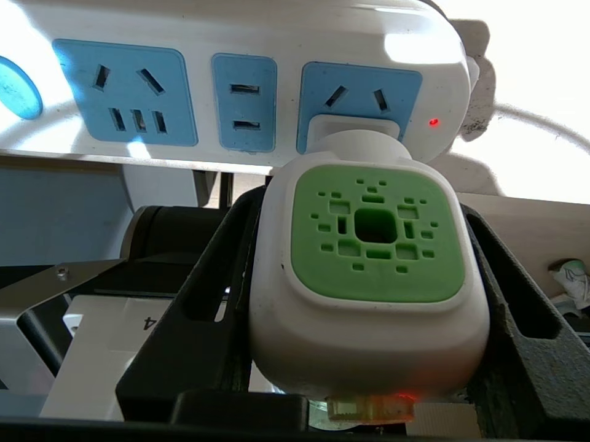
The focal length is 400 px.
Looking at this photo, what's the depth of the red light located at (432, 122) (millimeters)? 128mm
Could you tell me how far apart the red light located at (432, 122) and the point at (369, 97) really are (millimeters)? 24mm
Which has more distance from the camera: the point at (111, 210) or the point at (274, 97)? the point at (111, 210)
